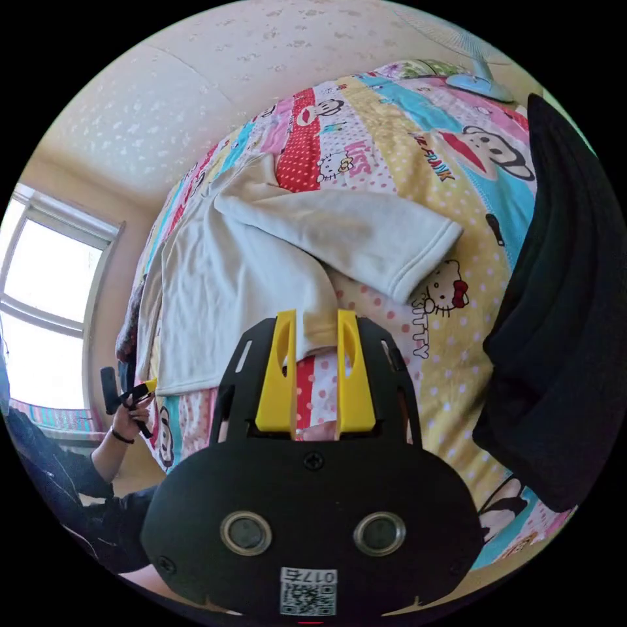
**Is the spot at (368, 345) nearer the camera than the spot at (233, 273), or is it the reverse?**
spot at (368, 345)

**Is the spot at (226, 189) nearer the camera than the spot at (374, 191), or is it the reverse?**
spot at (374, 191)

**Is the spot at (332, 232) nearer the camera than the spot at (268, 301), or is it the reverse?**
spot at (332, 232)

